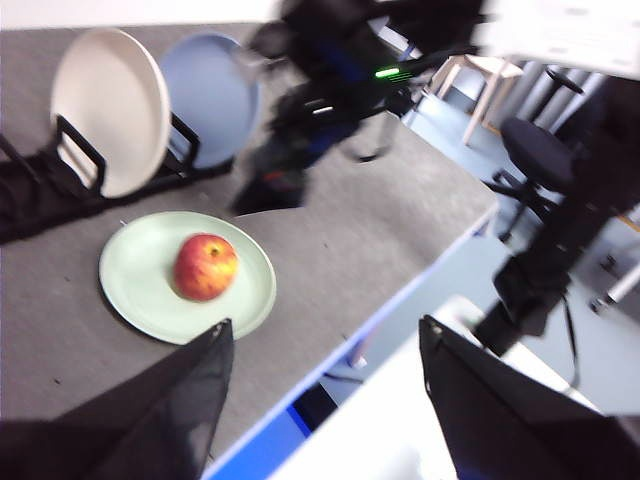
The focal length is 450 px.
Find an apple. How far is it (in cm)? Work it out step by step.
Location: (207, 266)
Endpoints: (195, 300), (216, 235)
Span in pixels = √((216 − 195)² + (300 − 235)²) = 68 px
Physical span ≈ 8.0 cm
Depth = focal length × physical span / span in pixels = 450 × 8.0 / 68 = 52.9 cm
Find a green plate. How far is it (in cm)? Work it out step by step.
Location: (131, 290)
Endpoints: (100, 286), (272, 267)
Span in pixels = √((272 − 100)² + (286 − 267)²) = 173 px
Physical span ≈ 20.3 cm
Depth = focal length × physical span / span in pixels = 450 × 20.3 / 173 = 52.8 cm
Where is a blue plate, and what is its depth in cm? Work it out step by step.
Location: (211, 95)
Endpoints: (194, 35), (236, 155)
Span in pixels = √((236 − 194)² + (155 − 35)²) = 127 px
Physical span ≈ 19.0 cm
Depth = focal length × physical span / span in pixels = 450 × 19.0 / 127 = 67.3 cm
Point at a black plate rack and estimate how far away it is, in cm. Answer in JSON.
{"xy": [30, 200], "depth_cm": 54.2}
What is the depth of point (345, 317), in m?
0.620
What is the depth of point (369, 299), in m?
0.662
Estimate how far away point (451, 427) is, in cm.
10.9
